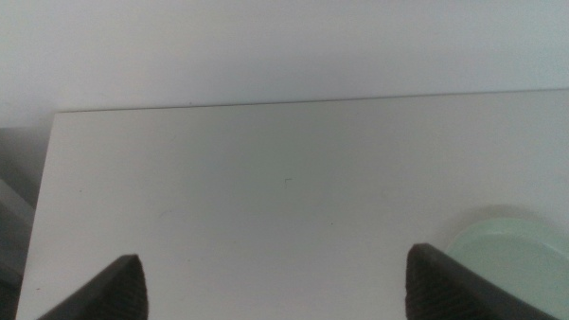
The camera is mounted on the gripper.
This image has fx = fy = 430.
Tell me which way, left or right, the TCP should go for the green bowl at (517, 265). right
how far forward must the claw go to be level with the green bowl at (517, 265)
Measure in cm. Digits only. 28.6
